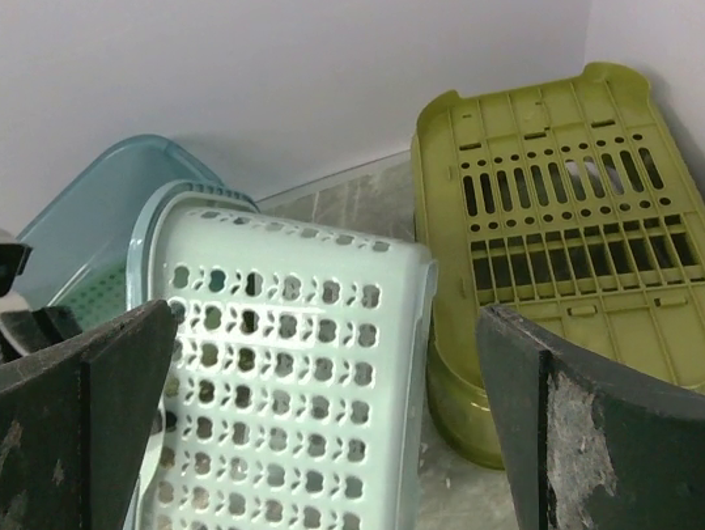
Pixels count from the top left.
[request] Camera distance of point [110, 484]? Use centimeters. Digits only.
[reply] 11
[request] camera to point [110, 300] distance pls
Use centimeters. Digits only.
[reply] 63
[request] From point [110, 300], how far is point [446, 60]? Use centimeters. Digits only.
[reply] 51
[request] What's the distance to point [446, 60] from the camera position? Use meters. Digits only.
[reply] 0.63
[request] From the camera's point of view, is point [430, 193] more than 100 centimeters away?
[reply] no
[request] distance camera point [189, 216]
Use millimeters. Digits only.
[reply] 310
